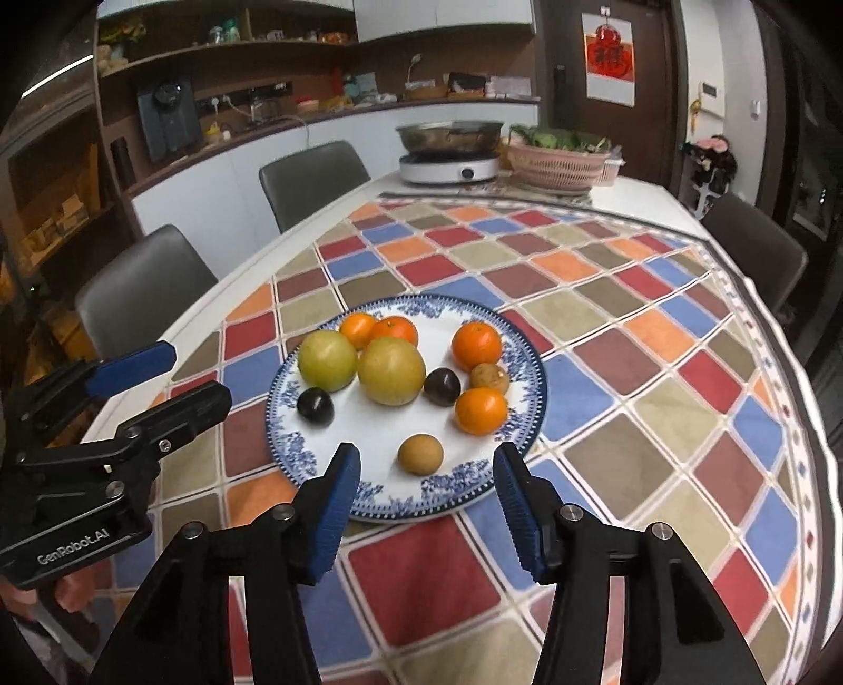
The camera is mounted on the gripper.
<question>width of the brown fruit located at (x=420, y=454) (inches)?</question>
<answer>1.1 inches</answer>
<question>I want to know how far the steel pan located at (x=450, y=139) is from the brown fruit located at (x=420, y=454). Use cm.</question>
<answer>65.5 centimetres</answer>
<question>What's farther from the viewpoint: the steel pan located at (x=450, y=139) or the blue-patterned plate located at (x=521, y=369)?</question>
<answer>the steel pan</answer>
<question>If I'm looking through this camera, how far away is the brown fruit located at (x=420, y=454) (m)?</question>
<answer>0.187 metres</answer>
